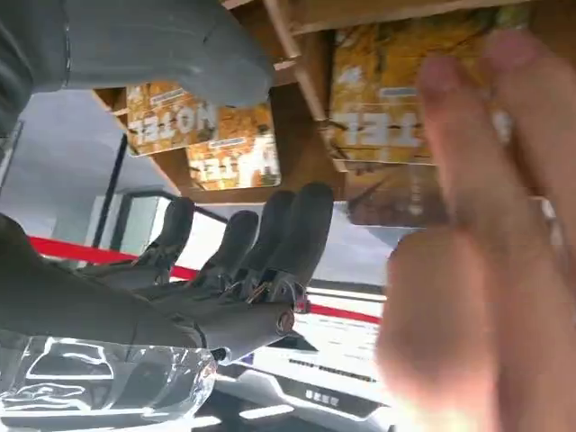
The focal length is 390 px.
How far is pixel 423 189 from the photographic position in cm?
14.6

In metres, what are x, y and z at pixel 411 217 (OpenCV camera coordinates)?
(0.046, 0.000, 0.149)

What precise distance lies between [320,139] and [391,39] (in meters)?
0.06

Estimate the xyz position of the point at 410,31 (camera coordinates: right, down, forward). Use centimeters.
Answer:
(3.9, -5.8, 12.5)

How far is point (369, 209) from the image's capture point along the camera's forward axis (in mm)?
157

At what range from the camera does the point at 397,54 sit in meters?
0.13

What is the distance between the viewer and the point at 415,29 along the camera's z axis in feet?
0.41

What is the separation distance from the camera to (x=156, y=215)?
3270 millimetres

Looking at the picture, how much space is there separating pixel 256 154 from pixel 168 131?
4.1 cm

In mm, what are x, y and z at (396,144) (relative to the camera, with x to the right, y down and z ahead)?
(36, -24, 133)

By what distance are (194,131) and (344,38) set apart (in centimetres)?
6.3

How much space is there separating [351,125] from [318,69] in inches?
0.88

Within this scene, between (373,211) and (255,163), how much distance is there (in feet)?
0.19

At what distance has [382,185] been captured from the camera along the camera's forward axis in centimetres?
15.4

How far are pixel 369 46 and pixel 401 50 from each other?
0.43 inches

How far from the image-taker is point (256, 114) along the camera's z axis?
17.1 cm

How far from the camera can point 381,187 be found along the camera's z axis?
154mm

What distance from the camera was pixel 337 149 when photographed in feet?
0.47
